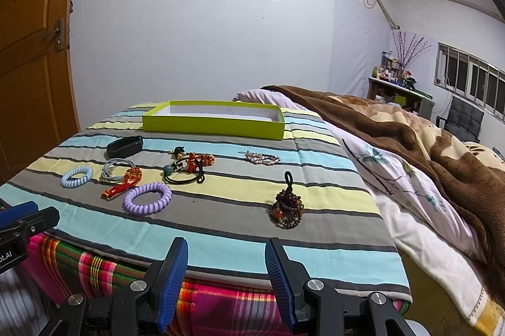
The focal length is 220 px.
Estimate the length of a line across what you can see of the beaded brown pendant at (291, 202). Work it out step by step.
Actual span ≈ 3.1 cm
Edge pixels: (276, 196), (304, 207)
Apparent span = sqrt((304 - 276)^2 + (207 - 196)^2) = 30 px
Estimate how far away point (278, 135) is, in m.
0.380
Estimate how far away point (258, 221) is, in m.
0.208
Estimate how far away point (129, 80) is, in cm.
121.9
